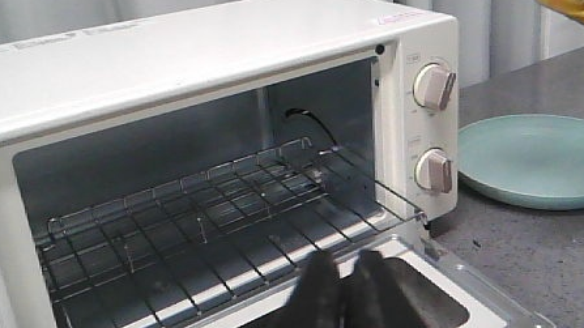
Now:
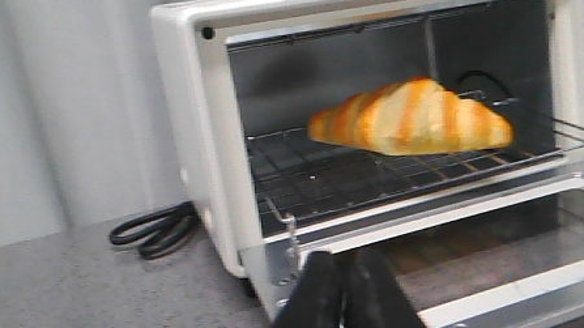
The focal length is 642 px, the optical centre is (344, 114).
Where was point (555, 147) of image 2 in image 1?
[376, 204]
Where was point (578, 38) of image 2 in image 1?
[399, 106]
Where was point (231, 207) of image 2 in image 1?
out of view
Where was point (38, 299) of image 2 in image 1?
out of view
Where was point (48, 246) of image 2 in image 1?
out of view
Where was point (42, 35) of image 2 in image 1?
out of view
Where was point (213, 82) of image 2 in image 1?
out of view
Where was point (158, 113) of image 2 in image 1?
out of view
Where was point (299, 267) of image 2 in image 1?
out of view
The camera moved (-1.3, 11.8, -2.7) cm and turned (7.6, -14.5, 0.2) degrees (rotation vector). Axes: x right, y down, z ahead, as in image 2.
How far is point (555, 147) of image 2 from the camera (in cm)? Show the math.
In image 1: (376, 204)
Lens distortion: small
With the camera's turn undone = (376, 204) rotated by (-7.6, 14.5, -0.2) degrees = (549, 300)
Shift in y = 300 − 147 = 153 px
Pixels from centre = 300 − 114 = 186 px
Depth = (focal length × move down − pixels from centre × move ahead) ÷ shift = (642 × 11.8 − 186 × (-2.7)) ÷ 153 = (7575.6 − (-502.2)) ÷ 153 = 8077.8 ÷ 153 = 52.8 cm
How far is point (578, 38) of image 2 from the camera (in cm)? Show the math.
In image 1: (399, 106)
Lens distortion: small
With the camera's turn undone = (399, 106) rotated by (-7.6, 14.5, -0.2) degrees = (571, 193)
Shift in y = 193 − 38 = 155 px
Pixels from centre = 193 − 114 = 79 px
Depth = (focal length × move down − pixels from centre × move ahead) ÷ shift = (642 × 11.8 − 79 × (-2.7)) ÷ 155 = (7575.6 − (-213.3)) ÷ 155 = 7788.9 ÷ 155 = 50.3 cm
